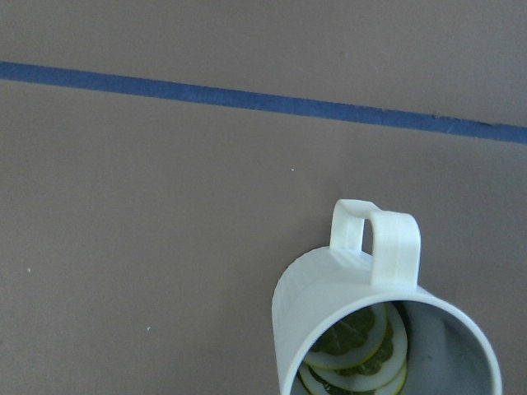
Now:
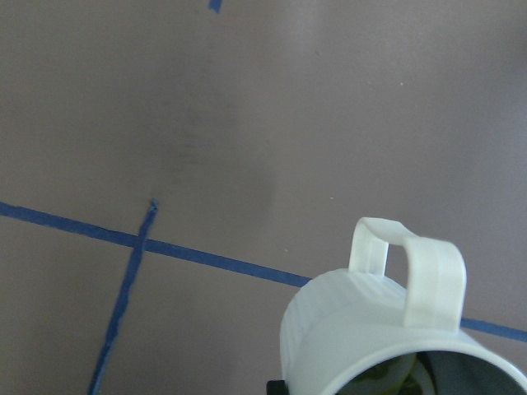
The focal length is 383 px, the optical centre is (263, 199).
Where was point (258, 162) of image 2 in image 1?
out of view
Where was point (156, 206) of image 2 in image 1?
out of view
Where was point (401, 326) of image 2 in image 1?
moved
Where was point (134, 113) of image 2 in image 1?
out of view
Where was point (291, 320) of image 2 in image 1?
moved
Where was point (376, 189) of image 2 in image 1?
out of view
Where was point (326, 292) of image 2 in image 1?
moved
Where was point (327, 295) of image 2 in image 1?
moved
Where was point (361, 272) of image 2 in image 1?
moved
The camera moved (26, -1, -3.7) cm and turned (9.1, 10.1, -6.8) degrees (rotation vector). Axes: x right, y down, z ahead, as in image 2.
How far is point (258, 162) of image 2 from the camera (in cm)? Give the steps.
Match in image 1: out of view, so can't triangulate
Depth ≈ 32.7 cm
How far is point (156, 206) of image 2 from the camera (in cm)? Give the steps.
Match in image 1: out of view, so can't triangulate
Depth ≈ 30.8 cm
